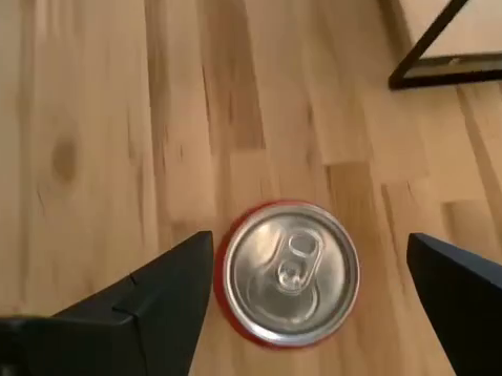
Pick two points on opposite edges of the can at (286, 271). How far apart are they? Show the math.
True span ≈ 5.6 cm
Endpoints: (286, 201), (286, 348)
Span in pixels = 348 − 201 = 147 px
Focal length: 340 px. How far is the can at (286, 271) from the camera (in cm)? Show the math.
Depth = focal length × true span ÷ span in pixels = 340 × 5.6 ÷ 147 = 13.0 cm
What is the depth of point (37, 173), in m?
0.250
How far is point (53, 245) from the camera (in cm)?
24.0
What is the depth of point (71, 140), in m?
0.259
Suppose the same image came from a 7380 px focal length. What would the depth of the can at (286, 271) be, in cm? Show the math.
Depth = focal length × true span ÷ span in pixels = 7380 × 5.6 ÷ 147 = 281.1 cm
